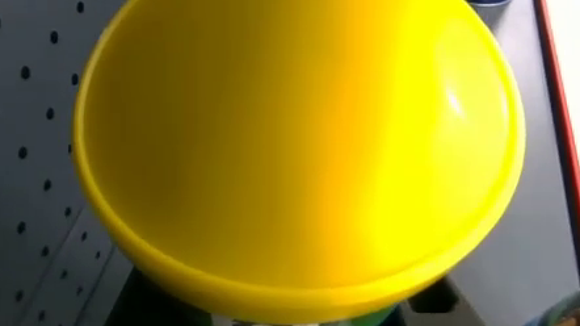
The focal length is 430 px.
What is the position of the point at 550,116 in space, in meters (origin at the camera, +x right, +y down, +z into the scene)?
(0.190, -0.033, 0.337)

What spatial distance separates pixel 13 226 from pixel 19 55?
0.269 feet

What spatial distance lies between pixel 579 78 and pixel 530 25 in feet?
0.206

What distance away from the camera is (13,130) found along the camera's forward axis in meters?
0.192

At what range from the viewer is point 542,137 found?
0.324m

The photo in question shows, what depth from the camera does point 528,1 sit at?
43.2 cm

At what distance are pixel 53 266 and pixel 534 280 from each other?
271 mm

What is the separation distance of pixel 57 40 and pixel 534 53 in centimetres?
36.2

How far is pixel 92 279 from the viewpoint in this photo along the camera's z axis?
0.796 feet

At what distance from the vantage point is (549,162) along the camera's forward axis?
30.8 centimetres

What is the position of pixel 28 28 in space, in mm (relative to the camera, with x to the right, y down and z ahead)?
(-127, -65, 200)

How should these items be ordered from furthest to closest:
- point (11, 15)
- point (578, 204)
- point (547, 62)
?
point (547, 62) → point (578, 204) → point (11, 15)

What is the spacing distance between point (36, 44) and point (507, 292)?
286 millimetres

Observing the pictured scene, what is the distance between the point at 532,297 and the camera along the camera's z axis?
0.812 ft

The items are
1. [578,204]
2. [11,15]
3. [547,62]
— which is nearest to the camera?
[11,15]

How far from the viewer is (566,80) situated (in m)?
0.376

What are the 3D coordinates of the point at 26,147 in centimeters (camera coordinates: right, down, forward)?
(-13.0, -0.8, 19.9)

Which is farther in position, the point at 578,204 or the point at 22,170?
the point at 578,204

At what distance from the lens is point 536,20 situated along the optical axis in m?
0.411

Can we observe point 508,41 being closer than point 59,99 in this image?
No

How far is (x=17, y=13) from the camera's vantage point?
193mm

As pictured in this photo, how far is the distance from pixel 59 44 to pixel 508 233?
0.931 ft
